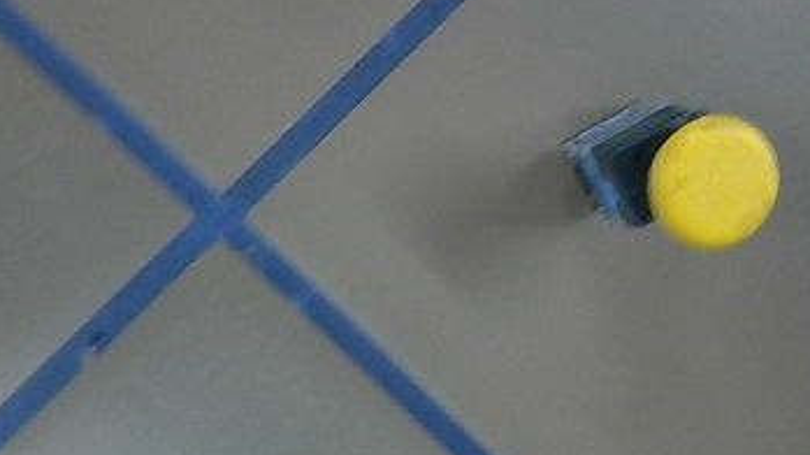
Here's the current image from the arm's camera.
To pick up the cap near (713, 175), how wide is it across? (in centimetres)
approximately 3.6 cm
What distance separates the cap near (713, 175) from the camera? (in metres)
approximately 0.296 m
